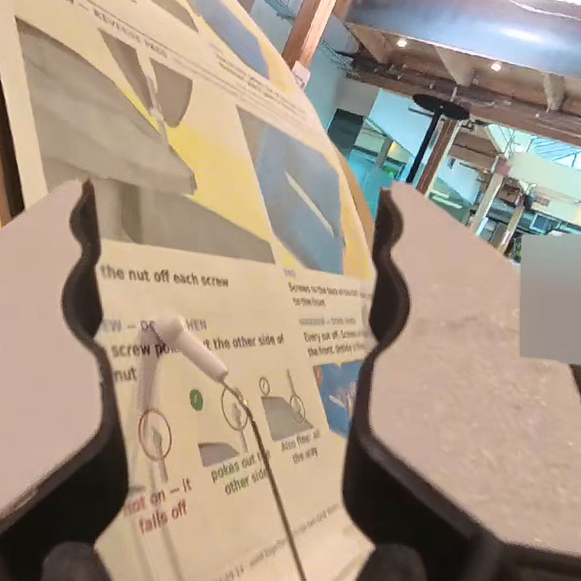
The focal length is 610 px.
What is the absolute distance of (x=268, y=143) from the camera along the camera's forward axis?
0.313 meters

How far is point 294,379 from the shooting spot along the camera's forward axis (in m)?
0.251

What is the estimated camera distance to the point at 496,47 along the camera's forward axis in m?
4.323

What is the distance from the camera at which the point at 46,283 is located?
0.301 feet

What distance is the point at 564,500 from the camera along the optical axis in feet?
0.229

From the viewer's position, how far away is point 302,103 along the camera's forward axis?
15.74 inches

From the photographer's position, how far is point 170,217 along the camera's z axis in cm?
20.9

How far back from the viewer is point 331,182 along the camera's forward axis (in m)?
0.385
